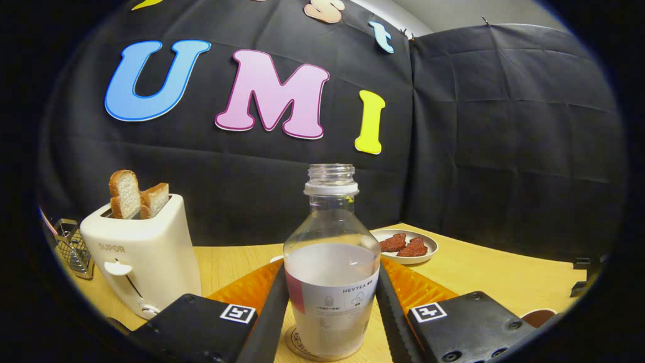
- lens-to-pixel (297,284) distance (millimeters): 102
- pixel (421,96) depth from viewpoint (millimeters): 1020
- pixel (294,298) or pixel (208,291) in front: pixel (294,298)
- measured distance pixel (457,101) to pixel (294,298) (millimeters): 1217
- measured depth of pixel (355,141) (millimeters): 763
